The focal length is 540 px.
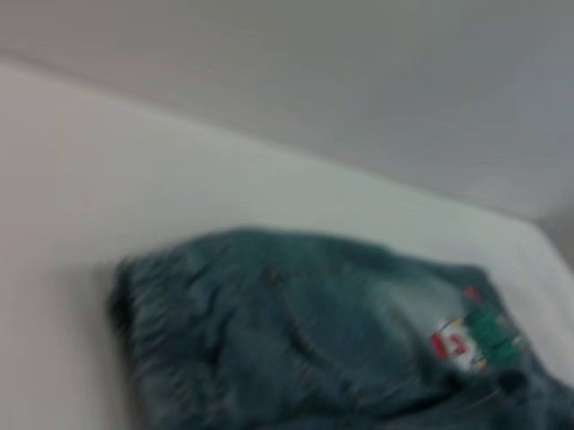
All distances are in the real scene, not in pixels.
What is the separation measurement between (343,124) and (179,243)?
0.803ft

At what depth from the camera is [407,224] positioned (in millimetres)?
630

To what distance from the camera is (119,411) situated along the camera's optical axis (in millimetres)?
277

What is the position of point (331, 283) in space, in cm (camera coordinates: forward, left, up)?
(44.1, -4.1, -5.4)

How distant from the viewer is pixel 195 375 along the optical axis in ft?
0.962

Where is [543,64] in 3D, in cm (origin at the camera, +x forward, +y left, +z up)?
(57.9, -27.6, 16.2)

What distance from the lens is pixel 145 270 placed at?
0.997 ft

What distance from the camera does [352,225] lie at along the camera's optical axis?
54.6 centimetres

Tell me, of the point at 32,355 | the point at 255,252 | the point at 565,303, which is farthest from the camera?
the point at 565,303

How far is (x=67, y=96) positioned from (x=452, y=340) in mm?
395

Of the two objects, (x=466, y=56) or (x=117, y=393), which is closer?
(x=117, y=393)

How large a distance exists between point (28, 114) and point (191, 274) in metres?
0.155

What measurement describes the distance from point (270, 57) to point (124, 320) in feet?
0.817

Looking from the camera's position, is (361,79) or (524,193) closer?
(361,79)

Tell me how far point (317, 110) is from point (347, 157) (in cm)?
9.5

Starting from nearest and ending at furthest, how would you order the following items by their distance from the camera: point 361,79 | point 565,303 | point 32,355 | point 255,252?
point 32,355
point 255,252
point 361,79
point 565,303

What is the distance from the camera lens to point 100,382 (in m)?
0.280

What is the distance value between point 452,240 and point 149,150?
42.1 cm

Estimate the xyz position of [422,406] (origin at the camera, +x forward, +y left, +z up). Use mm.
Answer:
(404, -104, -139)

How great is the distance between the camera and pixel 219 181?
0.448 m

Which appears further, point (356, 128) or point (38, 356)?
point (356, 128)

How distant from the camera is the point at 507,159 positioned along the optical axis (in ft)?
2.371

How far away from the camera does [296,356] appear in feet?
1.103
